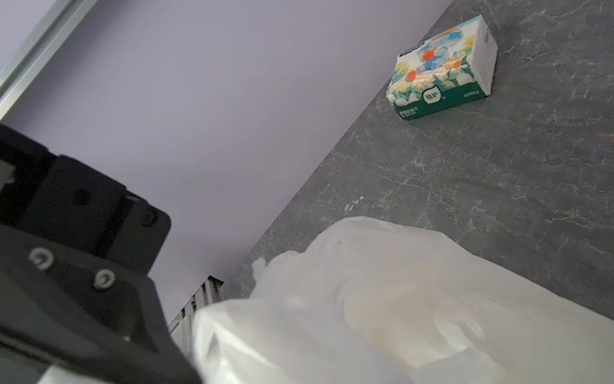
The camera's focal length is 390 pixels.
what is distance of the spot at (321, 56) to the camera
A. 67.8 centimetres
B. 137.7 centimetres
A.
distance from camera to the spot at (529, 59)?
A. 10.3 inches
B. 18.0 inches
B.
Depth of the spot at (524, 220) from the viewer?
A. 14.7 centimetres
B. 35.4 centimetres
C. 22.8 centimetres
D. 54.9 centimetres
B.
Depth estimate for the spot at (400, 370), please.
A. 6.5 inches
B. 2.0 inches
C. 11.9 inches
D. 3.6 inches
D.
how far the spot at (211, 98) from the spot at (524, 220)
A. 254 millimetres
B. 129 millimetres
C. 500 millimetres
C.
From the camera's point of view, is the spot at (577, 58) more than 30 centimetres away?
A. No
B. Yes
B.
